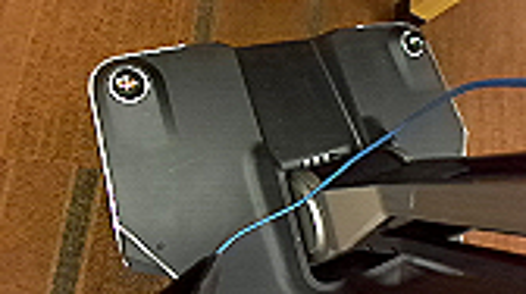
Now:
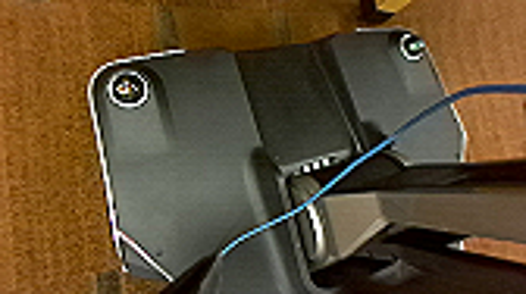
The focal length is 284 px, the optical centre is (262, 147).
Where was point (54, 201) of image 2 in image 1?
[61, 89]
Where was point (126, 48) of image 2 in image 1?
out of view
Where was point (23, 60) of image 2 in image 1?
out of view
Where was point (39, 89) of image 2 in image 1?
out of view
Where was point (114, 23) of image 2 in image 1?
out of view
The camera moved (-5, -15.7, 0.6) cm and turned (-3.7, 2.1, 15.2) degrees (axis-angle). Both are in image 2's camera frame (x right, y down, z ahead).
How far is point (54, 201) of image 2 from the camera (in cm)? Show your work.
Same point in image 1: (61, 89)
Lens distortion: small
Corrected for the turn = (61, 89) rotated by (3.7, -2.1, -15.2) degrees = (32, 127)
Parallax in y = 127 − 201 = -74 px
Pixels from centre = 127 − 147 = -20 px
Depth = (focal length × move down − pixels from centre × move ahead) ÷ parallax = (284 × (-15.7) − (-20) × 0.6) ÷ (-74) = (-4458.8 − (-12)) ÷ (-74) = -4446.8 ÷ (-74) = 60.1 cm
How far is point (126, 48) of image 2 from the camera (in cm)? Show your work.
Same point in image 1: out of view, so can't triangulate
Depth by eye ≈ 67.0 cm
